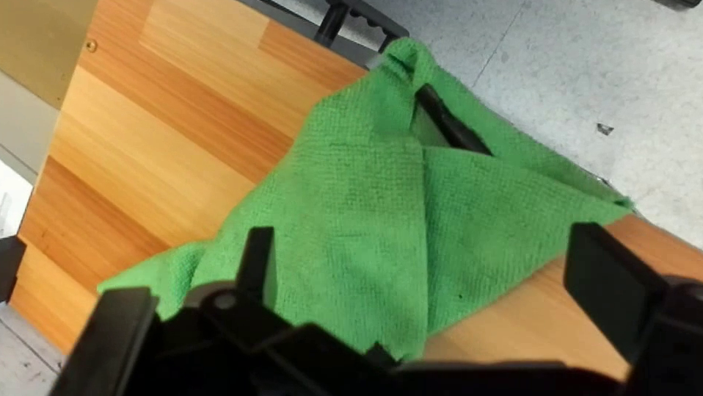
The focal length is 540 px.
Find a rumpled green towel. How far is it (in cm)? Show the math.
Pixel: (353, 214)
Edges: (289, 151), (435, 334)
Size in pixels = √((435 - 289)² + (334 - 151)²) = 234 px
True size ≈ 10.5 cm
Distance from the camera = focal length · true size / size in pixels = 540 · 10.5 / 234 = 24.2 cm
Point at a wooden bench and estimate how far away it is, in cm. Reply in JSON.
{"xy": [179, 118], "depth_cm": 29.2}
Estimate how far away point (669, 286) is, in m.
0.110
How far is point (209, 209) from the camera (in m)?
0.289
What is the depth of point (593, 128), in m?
0.739
